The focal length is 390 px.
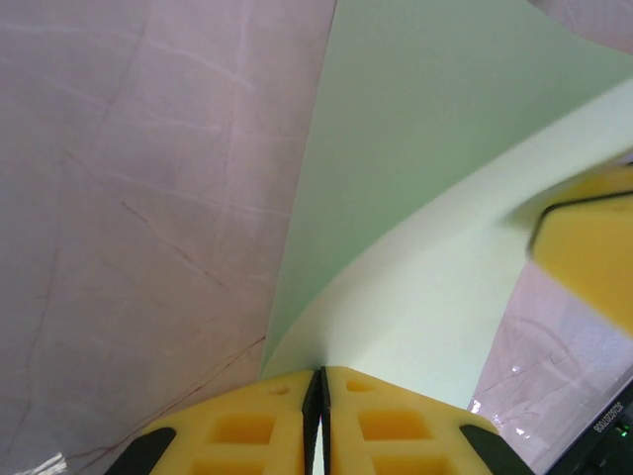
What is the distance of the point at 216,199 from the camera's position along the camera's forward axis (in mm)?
60

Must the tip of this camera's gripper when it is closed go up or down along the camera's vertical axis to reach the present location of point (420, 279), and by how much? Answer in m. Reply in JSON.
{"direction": "up", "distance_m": 0.025}

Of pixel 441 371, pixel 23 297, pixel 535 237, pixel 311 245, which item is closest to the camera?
pixel 23 297

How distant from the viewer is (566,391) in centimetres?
23.8

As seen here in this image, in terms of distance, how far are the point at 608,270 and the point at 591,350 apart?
0.193 m

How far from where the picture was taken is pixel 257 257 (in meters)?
0.069

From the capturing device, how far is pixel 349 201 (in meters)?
0.075

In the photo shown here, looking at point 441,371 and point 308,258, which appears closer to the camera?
point 308,258

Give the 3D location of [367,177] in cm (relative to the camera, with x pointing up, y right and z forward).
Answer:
(1.2, 1.1, 7.6)

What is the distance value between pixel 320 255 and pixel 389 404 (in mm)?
30

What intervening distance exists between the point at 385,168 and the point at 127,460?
0.065 m

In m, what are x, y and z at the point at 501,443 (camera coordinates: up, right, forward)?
(-0.031, 0.029, 0.057)

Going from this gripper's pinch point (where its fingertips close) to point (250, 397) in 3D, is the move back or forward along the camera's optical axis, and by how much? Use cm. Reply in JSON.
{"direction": "back", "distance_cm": 2.0}

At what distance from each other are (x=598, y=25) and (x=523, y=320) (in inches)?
4.00

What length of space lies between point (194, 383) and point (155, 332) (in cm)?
1.5

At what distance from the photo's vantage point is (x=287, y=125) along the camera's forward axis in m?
0.062

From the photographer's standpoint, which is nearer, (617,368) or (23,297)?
(23,297)

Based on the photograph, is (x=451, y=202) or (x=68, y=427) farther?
(x=451, y=202)

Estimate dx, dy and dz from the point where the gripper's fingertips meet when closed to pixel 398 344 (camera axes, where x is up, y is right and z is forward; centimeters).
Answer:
(0.6, 2.3, 1.3)

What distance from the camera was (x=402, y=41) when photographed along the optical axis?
68mm

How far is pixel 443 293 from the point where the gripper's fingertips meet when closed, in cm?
4.4

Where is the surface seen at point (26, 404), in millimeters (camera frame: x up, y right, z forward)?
(-24, -41, 56)

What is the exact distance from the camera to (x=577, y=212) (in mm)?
89

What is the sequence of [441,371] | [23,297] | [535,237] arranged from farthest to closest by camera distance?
[441,371] > [535,237] > [23,297]

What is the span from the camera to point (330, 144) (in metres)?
0.068

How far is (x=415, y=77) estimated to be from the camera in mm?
73
